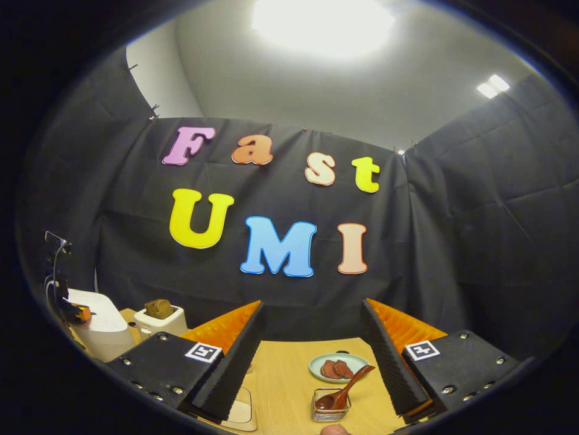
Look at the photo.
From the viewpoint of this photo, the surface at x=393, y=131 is 7.3 feet away.
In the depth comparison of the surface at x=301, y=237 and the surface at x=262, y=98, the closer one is the surface at x=301, y=237.
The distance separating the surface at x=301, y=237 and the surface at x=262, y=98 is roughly 7.6 feet.
